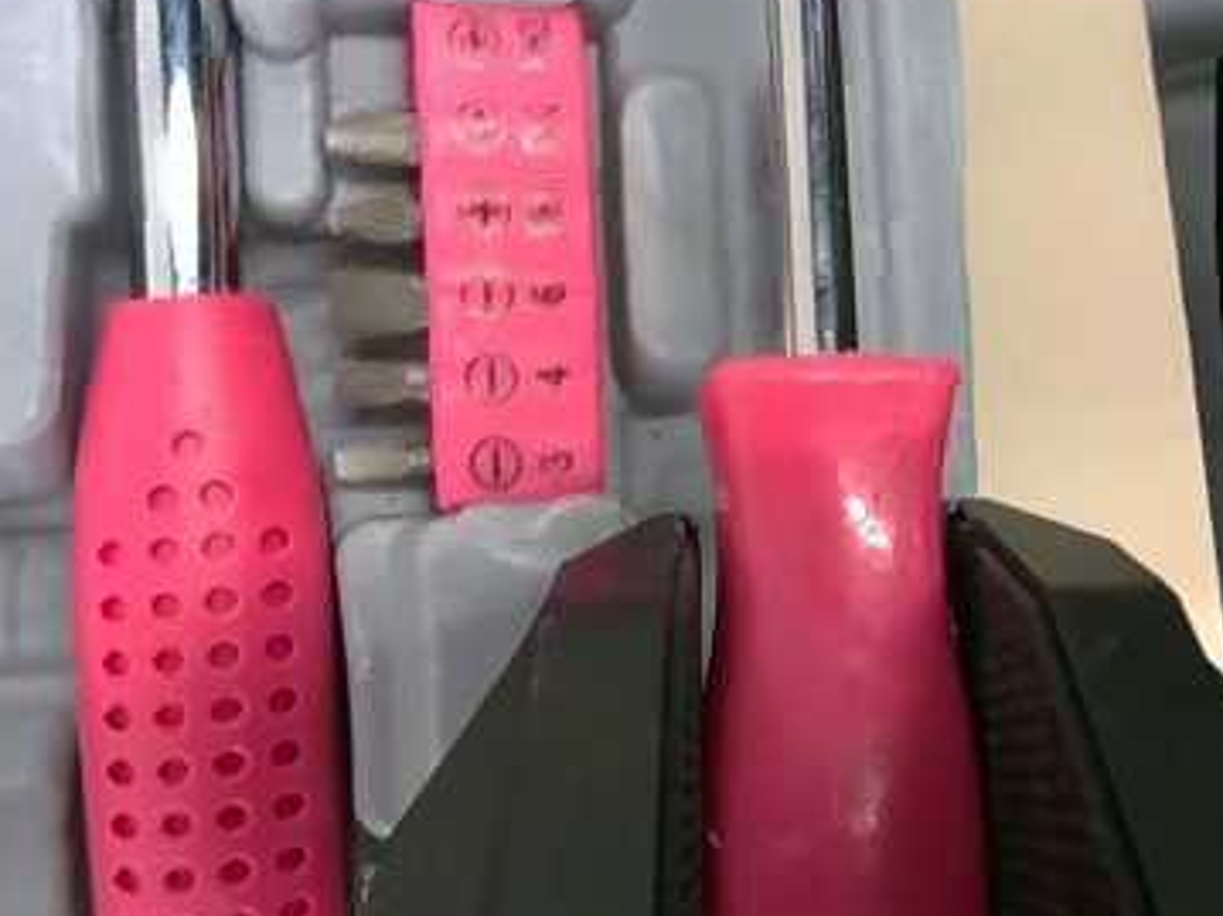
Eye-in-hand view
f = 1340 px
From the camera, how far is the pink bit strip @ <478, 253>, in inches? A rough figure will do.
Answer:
5 in.
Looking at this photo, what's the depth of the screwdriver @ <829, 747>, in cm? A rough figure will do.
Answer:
8 cm.
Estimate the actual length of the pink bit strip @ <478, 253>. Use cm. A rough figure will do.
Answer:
5 cm.
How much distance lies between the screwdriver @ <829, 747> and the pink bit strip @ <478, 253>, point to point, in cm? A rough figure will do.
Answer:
6 cm.
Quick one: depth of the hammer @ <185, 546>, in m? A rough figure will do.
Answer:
0.11 m.
